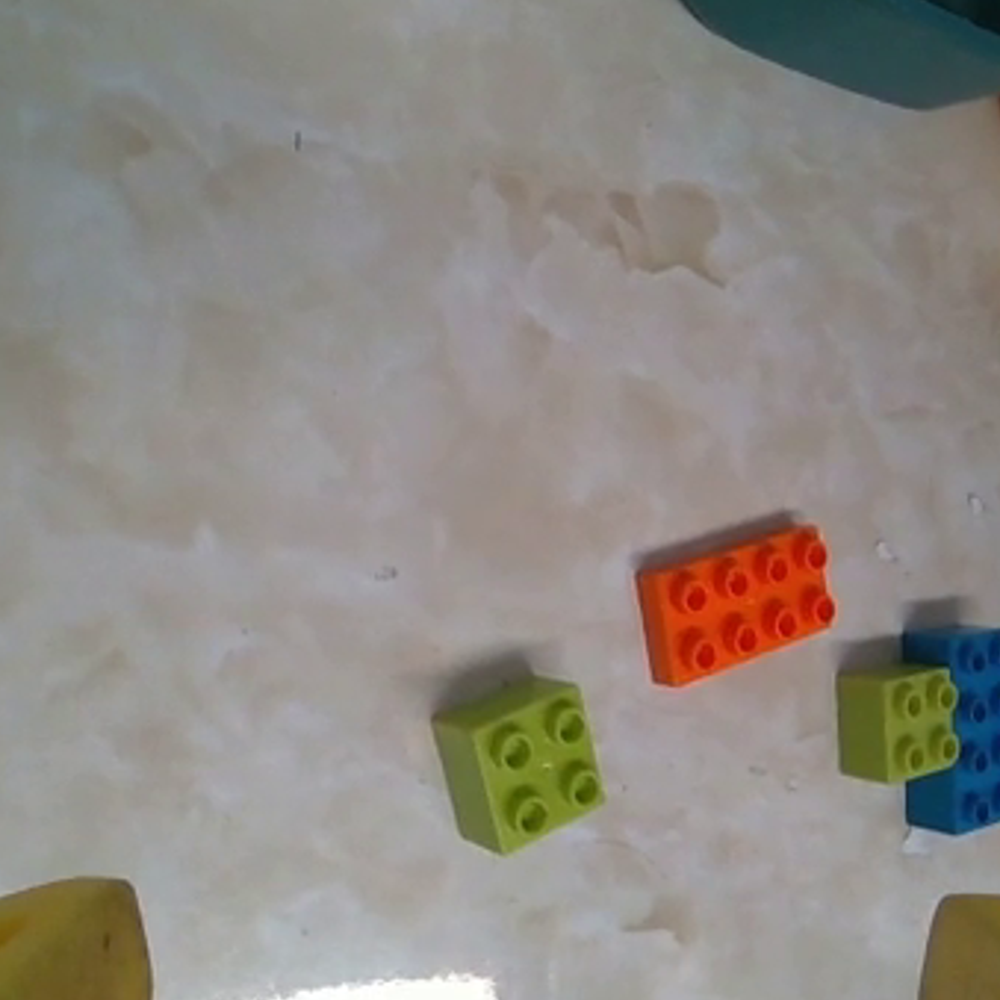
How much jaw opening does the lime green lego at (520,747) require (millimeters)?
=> approximately 35 mm
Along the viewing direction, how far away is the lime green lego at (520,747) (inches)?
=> approximately 10.7 in
